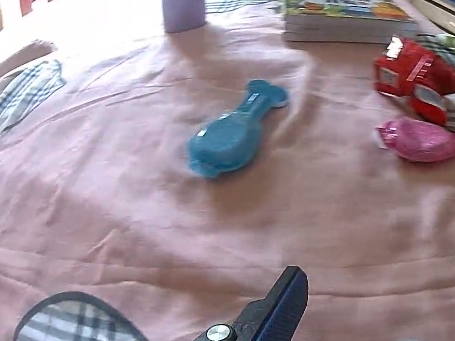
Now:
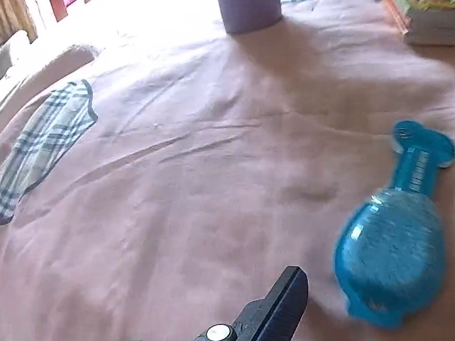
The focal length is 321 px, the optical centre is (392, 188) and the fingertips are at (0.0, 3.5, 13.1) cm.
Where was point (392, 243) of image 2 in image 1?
[221, 134]
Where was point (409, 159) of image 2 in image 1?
[251, 99]
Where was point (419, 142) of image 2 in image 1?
[262, 91]
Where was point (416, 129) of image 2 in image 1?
[263, 84]
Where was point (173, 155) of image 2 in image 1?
[115, 101]
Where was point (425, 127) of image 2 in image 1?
[271, 84]
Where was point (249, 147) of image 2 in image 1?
[162, 97]
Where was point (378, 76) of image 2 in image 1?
[252, 58]
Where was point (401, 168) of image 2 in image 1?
[245, 103]
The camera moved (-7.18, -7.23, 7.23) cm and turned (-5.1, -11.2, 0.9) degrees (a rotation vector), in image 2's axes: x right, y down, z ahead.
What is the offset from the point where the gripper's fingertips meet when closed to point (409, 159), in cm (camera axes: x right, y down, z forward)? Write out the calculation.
Match in image 1: (251, 99)
Lens distortion: too large to triangulate
Depth ≈ 15.8 cm
Right of the camera = (x - centre x) * depth / focal length = (409 - 392) * 15.8 / 321 = 0.8 cm
Down from the camera = (y - centre y) * depth / focal length = (159 - 188) * 15.8 / 321 = -1.4 cm
Offset = (right, down, depth) - fingertips = (0.8, -1.4, 15.8) - (0.0, 3.5, 13.1) = (0.8, -4.9, 2.7) cm
Is that point where the fingertips would close? no
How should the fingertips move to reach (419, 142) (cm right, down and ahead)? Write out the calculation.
Match in image 1: (262, 91)
Lens distortion: too large to triangulate
Depth ≈ 16.6 cm
Right of the camera = (x - centre x) * depth / focal length = (419 - 392) * 16.6 / 321 = 1.4 cm
Down from the camera = (y - centre y) * depth / focal length = (142 - 188) * 16.6 / 321 = -2.4 cm
Offset = (right, down, depth) - fingertips = (1.4, -2.4, 16.6) - (0.0, 3.5, 13.1) = (1.4, -5.9, 3.5) cm
Is that point where the fingertips would close? no
